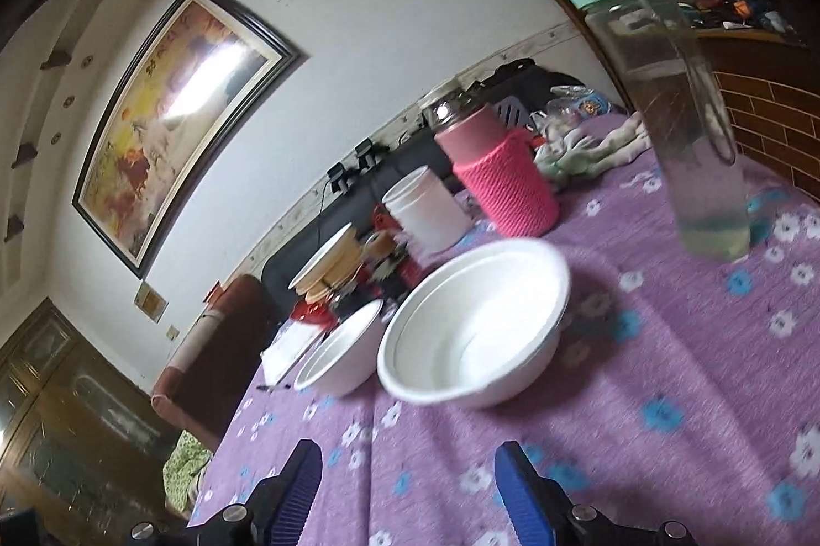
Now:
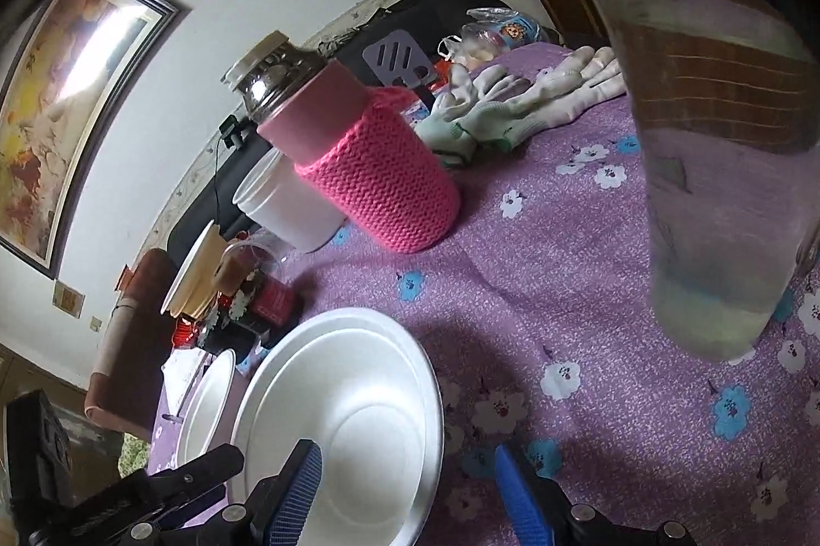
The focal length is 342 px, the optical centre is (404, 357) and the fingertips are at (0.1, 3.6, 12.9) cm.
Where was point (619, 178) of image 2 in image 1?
[657, 184]
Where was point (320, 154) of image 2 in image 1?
[479, 158]
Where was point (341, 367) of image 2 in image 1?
[487, 287]
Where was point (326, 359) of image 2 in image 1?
[478, 279]
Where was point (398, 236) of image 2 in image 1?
[520, 223]
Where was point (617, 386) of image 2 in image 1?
[666, 279]
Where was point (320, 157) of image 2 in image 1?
[477, 160]
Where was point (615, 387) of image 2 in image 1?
[665, 280]
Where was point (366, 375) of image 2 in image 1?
[505, 291]
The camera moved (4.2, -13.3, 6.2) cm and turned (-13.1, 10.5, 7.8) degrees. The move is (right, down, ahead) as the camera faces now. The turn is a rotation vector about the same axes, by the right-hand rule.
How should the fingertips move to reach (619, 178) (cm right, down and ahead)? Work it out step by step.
Same point in image 1: (657, 184)
Lens distortion: too large to triangulate
Estimated depth ~ 15.2 cm
Right of the camera ~ 12.8 cm
Down from the camera ~ -10.7 cm
From the fingertips = (right, down, depth) - fingertips = (12.8, -10.7, 15.2) - (0.1, 3.6, 12.9) = (12.7, -14.3, 2.3) cm
Between the fingers? no
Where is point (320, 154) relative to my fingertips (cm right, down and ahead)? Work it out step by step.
Same point in image 1: (479, 158)
Lens distortion: too large to triangulate
Estimated depth ~ 16.9 cm
Right of the camera ~ -4.9 cm
Down from the camera ~ -11.8 cm
From the fingertips = (right, down, depth) - fingertips = (-4.9, -11.8, 16.9) - (0.1, 3.6, 12.9) = (-5.0, -15.4, 4.0) cm
Between the fingers? no
